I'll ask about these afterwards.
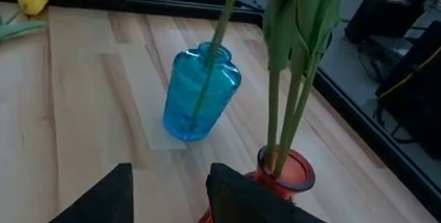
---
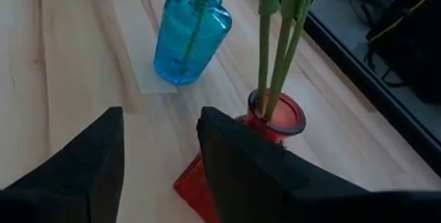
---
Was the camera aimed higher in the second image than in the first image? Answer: no
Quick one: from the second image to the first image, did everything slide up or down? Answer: down
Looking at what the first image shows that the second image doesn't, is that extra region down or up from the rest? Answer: up
